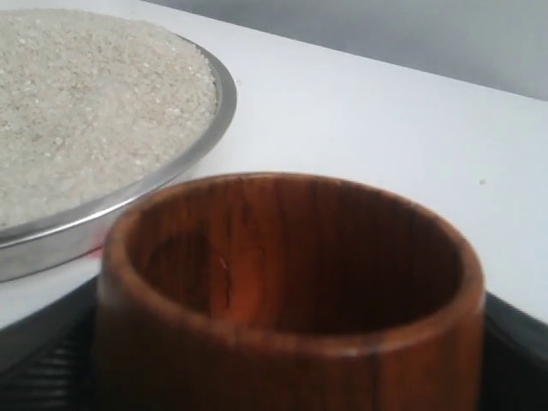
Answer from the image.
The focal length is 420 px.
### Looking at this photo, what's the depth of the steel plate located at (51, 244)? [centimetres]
15.3 centimetres

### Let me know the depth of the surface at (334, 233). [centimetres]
11.9 centimetres

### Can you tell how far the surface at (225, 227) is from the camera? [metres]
0.115 metres

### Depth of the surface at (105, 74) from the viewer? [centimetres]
25.2 centimetres

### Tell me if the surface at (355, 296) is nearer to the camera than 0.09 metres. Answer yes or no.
no

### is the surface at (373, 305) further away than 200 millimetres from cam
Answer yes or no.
no

